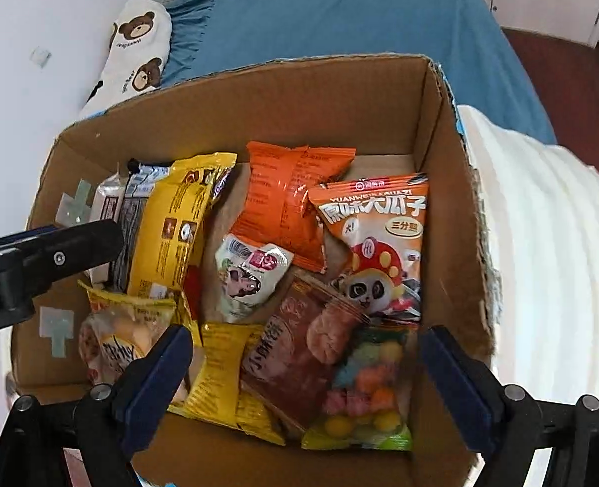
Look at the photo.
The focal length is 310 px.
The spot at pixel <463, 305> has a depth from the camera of 5.0 inches.
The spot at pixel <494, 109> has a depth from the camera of 21.3 inches.
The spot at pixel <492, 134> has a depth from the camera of 9.7 inches.
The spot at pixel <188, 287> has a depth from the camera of 9.0 inches.
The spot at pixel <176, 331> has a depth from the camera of 4.0 inches.
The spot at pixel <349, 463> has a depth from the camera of 6.2 inches.
